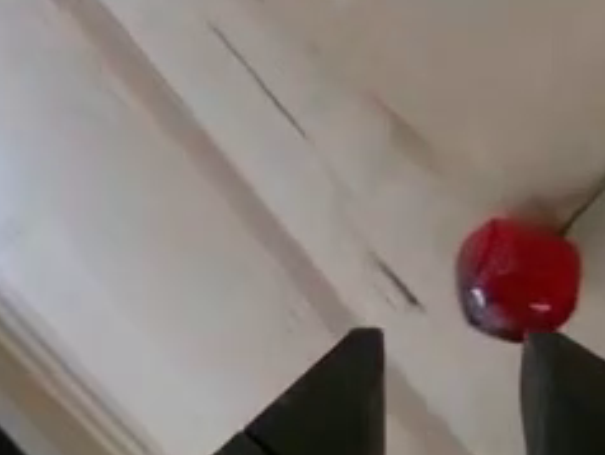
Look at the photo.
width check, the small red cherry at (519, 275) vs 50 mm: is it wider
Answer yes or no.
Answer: no
